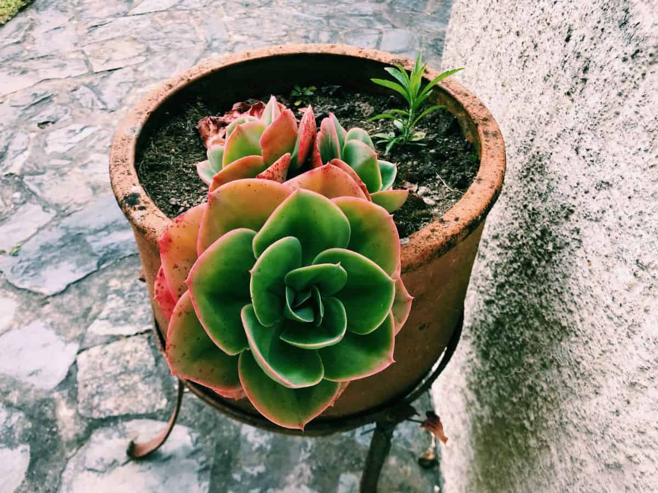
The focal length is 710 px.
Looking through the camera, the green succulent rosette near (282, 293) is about 0.370m away.
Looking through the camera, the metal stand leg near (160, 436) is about 0.680m away.
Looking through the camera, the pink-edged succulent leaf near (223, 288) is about 0.365m away.
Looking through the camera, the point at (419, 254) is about 0.415m away.
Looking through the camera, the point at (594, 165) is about 0.441m away.
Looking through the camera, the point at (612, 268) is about 0.427m away.
